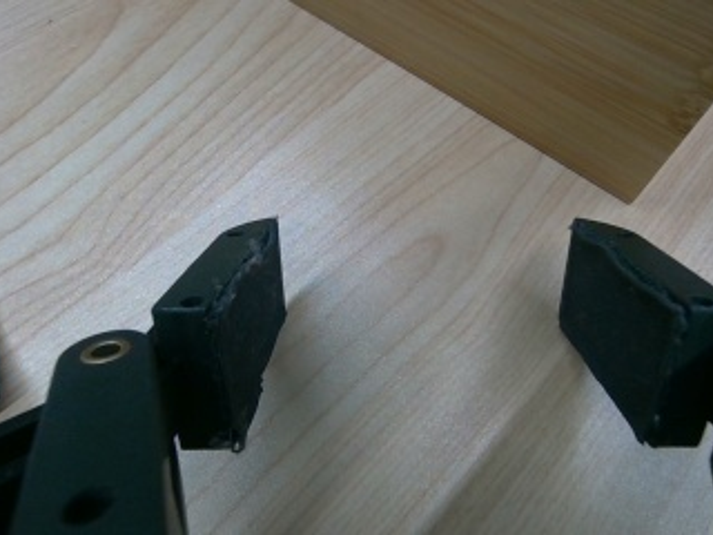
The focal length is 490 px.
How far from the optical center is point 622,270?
2.85 inches

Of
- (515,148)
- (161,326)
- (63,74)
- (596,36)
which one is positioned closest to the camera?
(161,326)

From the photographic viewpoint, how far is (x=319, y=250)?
0.370 feet

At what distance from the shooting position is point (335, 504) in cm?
9.0

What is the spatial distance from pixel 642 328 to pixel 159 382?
67 mm

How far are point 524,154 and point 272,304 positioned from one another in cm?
7.5

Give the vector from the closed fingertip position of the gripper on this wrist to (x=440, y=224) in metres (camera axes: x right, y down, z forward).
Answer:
(0.002, -0.012, 0.003)

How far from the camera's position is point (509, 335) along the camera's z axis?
0.101 metres

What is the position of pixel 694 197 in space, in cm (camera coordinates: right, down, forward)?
(8.4, -1.8, 11.4)

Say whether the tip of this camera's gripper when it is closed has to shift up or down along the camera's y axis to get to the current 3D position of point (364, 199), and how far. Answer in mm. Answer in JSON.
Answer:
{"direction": "up", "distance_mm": 19}

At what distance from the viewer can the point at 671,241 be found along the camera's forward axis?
0.109m

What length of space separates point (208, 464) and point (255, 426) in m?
0.011

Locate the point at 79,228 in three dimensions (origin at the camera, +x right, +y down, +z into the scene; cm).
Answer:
(-6.6, -0.9, 12.0)

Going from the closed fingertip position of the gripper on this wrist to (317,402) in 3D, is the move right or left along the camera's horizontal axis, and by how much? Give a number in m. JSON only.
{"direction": "left", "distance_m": 0.026}

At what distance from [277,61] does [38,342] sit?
0.307 feet

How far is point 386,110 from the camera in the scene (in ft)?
0.428

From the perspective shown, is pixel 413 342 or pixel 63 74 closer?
pixel 413 342

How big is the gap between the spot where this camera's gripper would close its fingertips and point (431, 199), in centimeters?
2.0

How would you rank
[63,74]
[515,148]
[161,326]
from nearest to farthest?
1. [161,326]
2. [515,148]
3. [63,74]

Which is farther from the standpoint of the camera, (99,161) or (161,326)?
(99,161)

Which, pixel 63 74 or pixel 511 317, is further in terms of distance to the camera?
pixel 63 74

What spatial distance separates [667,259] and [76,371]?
0.085 m

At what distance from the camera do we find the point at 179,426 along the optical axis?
2.82 inches

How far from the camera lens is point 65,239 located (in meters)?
0.118

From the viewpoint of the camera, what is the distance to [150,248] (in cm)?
11.6

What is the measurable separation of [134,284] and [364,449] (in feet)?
0.206

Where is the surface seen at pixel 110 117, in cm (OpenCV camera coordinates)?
(-6.6, -4.0, 13.4)
